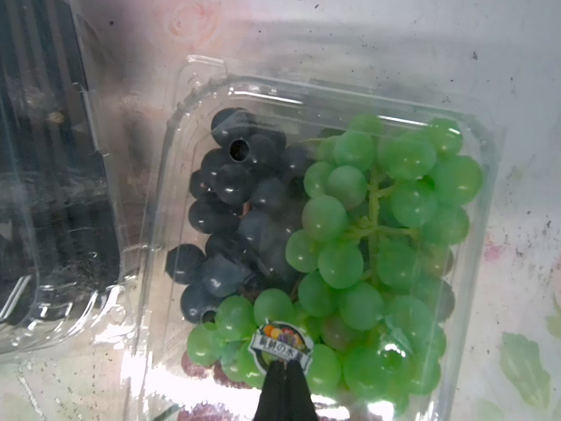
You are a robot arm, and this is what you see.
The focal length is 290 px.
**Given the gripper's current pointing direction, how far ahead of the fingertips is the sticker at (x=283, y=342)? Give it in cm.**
1.6 cm or so.

